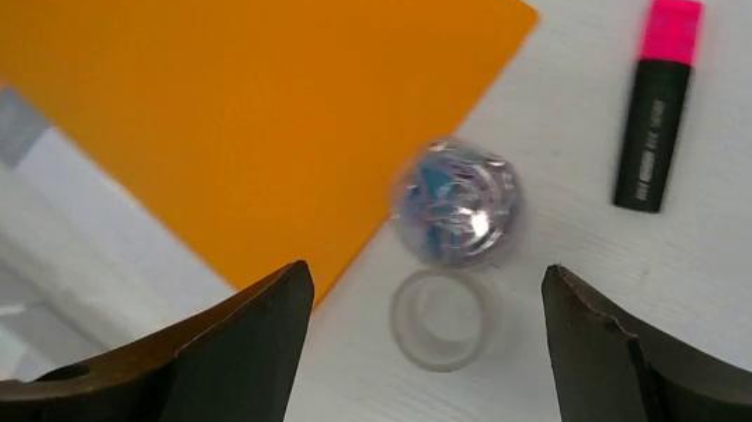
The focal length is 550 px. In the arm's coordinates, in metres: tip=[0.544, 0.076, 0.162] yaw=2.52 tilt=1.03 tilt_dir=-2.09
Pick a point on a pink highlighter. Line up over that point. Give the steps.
Pink highlighter: pixel (675, 17)
Where the gripper would land: (480, 283)
Offset right in the image ≈ 0.098 m
Offset up in the image ≈ 0.128 m
Image right, in the arm's axes = (cos(yaw), sin(yaw)) = (cos(2.52), sin(2.52)) = (-0.813, 0.582)
Image up, in the arm's axes = (-sin(yaw), cos(yaw)) = (-0.582, -0.813)
Move = offset right · image right + offset up · image up = 0.098 · (-0.813, 0.582) + 0.128 · (-0.582, -0.813) = (-0.154, -0.047) m
Goal = tip + move = (0.544, 0.076) + (-0.154, -0.047) = (0.390, 0.029) m
Length of the move = √((-0.154)² + (-0.047)²) = 0.161 m
Lined up before the move (within 0.02 m)? 0.161 ≥ 0.02, so no
